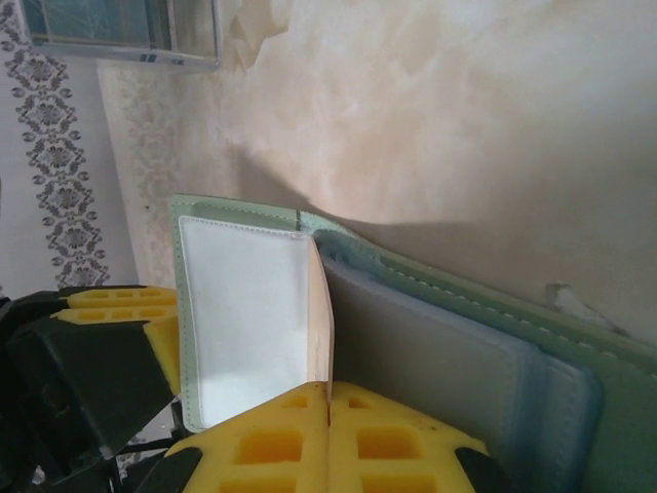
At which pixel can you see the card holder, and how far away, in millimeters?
(462, 297), 80 millimeters

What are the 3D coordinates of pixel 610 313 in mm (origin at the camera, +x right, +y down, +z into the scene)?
(41, 9, 58)

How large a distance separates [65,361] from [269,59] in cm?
13.0

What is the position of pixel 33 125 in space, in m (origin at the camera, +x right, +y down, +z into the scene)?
(-0.415, -0.176, 0.560)

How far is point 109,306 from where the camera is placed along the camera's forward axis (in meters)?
0.18

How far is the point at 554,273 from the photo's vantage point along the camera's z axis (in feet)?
0.21

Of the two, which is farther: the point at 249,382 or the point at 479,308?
the point at 249,382

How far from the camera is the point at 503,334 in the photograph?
0.239 feet

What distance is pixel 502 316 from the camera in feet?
0.24

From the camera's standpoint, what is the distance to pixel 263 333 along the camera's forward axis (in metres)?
0.14

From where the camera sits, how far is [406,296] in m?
0.09

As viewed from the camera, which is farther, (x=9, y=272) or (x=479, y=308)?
(x=9, y=272)

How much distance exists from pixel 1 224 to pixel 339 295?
2.087ft

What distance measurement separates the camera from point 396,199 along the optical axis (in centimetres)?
9.2

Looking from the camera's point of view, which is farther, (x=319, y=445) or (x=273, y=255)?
(x=273, y=255)

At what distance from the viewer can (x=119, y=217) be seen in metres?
0.62

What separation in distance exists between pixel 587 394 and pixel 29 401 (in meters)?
0.18

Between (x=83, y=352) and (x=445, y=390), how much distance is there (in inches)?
5.32

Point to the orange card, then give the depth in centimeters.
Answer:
(321,318), 10.3 centimeters
